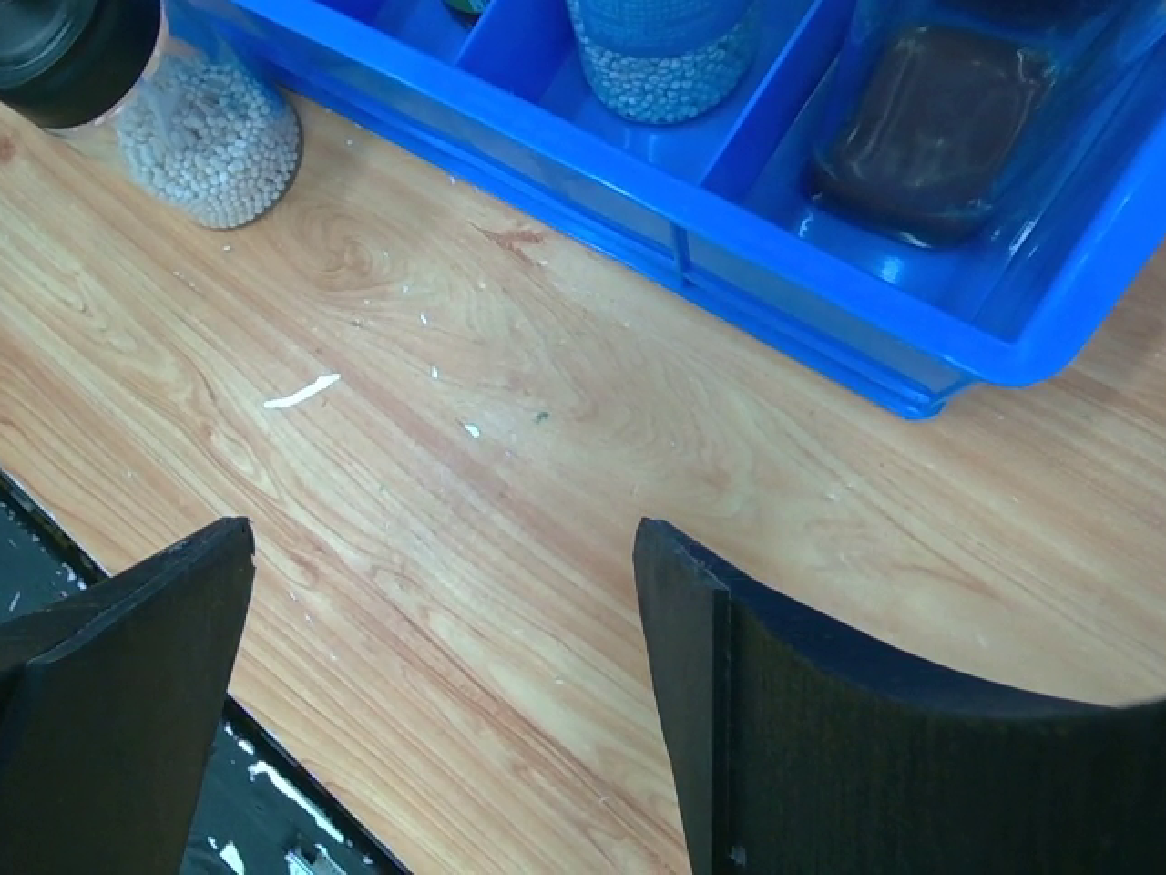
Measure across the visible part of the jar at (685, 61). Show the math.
True span ≈ 5.4 cm
Endpoints: (582, 61), (751, 61)
Apparent span = 751 - 582 = 169 px
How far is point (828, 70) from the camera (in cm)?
25.0
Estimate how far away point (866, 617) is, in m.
0.24
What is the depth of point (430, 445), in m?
0.29
